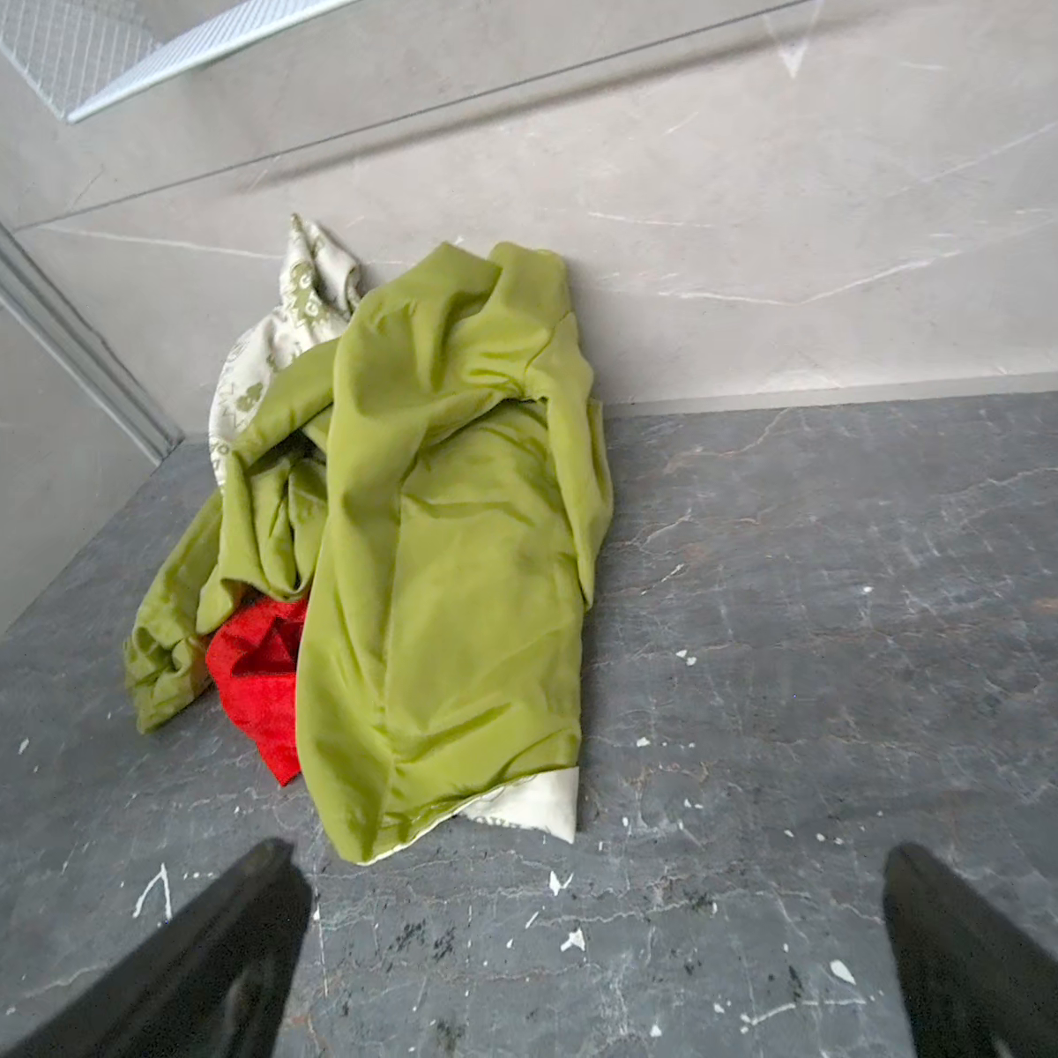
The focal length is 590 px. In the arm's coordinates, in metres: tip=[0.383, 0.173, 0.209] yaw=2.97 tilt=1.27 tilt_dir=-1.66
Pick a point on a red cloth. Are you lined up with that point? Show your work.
Red cloth: at (259, 677)
Going straight down, the gripper lands at: (719, 1044)
Gap right in the picture ≈ -0.231 m
Gap up in the picture ≈ 0.156 m
Picture right, in the arm's axes = (cos(yaw), sin(yaw)) = (cos(2.97), sin(2.97)) = (-0.985, 0.171)
Picture up, in the arm's axes = (-sin(yaw), cos(yaw)) = (-0.171, -0.985)
Move = gap right × picture right + gap up × picture up = -0.231 × (-0.985, 0.171) + 0.156 × (-0.171, -0.985) = (0.201, -0.193) m
Target = tip + move = (0.383, 0.173) + (0.201, -0.193) = (0.584, -0.020) m
Length of the move = √(0.201² + (-0.193)²) = 0.279 m
Lined up (within 0.02 m)? 0.279 ≥ 0.02, so no
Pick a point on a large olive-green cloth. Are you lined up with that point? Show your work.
Large olive-green cloth: at (442, 549)
Going straight down, the gripper lands at: (719, 1044)
Gap right in the picture ≈ -0.110 m
Gap up in the picture ≈ 0.190 m
Picture right, in the arm's axes = (cos(yaw), sin(yaw)) = (cos(2.97), sin(2.97)) = (-0.985, 0.171)
Picture up, in the arm's axes = (-sin(yaw), cos(yaw)) = (-0.171, -0.985)
Move = gap right × picture right + gap up × picture up = -0.110 × (-0.985, 0.171) + 0.190 × (-0.171, -0.985) = (0.076, -0.206) m
Target = tip + move = (0.383, 0.173) + (0.076, -0.206) = (0.459, -0.033) m
Length of the move = √(0.076² + (-0.206)²) = 0.220 m
Lined up (within 0.02 m)? 0.220 ≥ 0.02, so no
